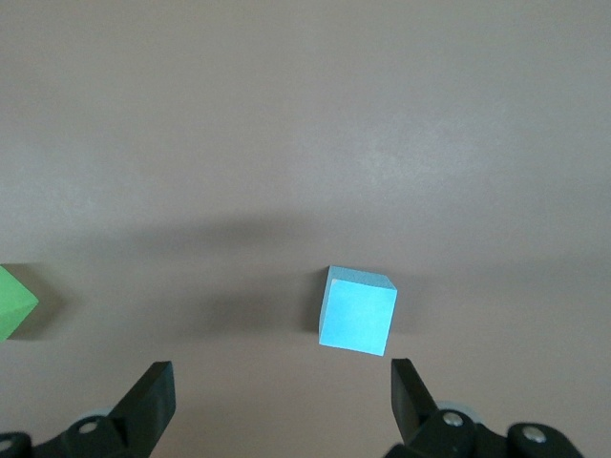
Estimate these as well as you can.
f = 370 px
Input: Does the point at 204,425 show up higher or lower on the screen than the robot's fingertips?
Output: lower
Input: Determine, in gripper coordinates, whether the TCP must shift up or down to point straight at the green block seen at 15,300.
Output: down
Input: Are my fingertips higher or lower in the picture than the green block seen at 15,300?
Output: lower
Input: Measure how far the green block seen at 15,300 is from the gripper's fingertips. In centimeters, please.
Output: 35.7 cm
